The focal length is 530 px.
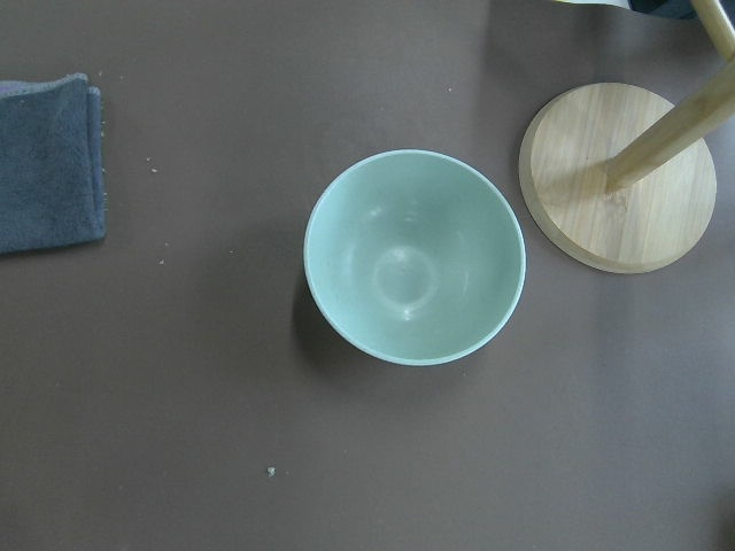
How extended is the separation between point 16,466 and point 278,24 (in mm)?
355

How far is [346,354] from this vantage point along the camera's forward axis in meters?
0.36

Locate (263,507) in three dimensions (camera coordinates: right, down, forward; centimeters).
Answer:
(-6.6, 14.6, 33.1)

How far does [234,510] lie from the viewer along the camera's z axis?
0.33m

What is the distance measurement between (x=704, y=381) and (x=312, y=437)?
0.903 feet

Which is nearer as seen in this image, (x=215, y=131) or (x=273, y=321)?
(x=273, y=321)

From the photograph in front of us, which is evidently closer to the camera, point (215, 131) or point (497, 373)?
point (497, 373)

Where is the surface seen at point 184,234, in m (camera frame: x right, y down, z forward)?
(-0.127, -0.027, 0.367)

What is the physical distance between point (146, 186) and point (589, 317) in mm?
326

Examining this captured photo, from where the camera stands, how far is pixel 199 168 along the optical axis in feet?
1.24

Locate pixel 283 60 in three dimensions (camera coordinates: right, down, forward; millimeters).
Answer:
(-65, -162, 404)

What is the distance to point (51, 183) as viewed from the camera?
0.35m

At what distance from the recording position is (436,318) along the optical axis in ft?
1.14

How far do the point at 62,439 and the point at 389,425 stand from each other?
0.21 metres

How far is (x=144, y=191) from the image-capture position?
0.37 meters

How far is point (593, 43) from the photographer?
0.43 m

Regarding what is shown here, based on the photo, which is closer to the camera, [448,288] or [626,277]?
[448,288]

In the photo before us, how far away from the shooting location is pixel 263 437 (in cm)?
34.1

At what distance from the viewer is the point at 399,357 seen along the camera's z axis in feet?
0.99

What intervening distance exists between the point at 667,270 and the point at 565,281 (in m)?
0.08

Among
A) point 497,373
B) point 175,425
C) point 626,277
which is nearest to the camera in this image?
point 175,425

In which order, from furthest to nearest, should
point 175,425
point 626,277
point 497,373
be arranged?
1. point 626,277
2. point 497,373
3. point 175,425

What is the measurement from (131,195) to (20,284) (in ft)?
0.30
